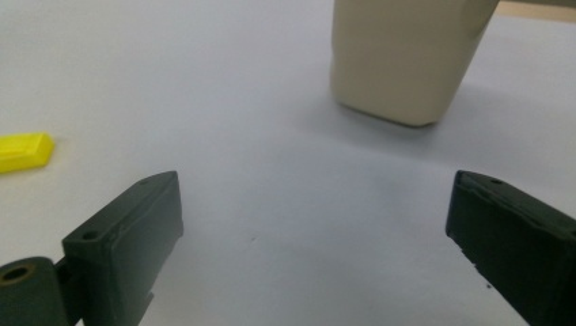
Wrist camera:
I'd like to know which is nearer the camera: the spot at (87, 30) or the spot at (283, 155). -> spot at (283, 155)
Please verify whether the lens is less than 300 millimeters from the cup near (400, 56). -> Yes.
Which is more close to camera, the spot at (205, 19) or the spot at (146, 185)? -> spot at (146, 185)
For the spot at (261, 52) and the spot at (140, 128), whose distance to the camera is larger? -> spot at (261, 52)
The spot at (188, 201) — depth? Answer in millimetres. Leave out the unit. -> 168
